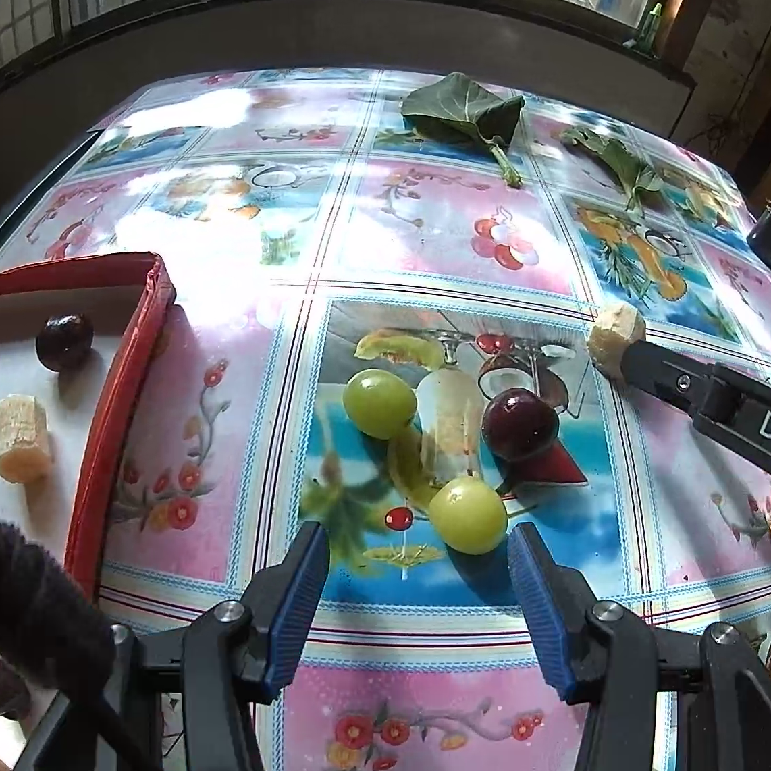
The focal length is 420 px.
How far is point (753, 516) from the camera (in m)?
0.16
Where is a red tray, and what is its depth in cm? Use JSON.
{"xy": [117, 399], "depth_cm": 11.7}
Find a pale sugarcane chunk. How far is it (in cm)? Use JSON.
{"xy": [616, 329], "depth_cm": 16.5}
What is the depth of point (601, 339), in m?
0.17
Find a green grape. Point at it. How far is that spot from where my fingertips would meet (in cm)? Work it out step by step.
Where the fingertips would meet: at (418, 531), depth ≈ 13.1 cm
Green grape: at (468, 515), depth ≈ 12.4 cm
Ahead = object depth − fingertip depth = 12.4 − 13.1 = -0.7 cm
Right of the fingertips ≈ 1.5 cm
Down from the fingertips ≈ -0.7 cm
Total distance = √(ahead² + right² + down²) = √((-0.7)² + 1.5² + (-0.7)²) = 1.8 cm
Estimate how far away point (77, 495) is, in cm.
9.5
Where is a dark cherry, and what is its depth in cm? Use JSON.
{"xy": [520, 424], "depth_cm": 14.1}
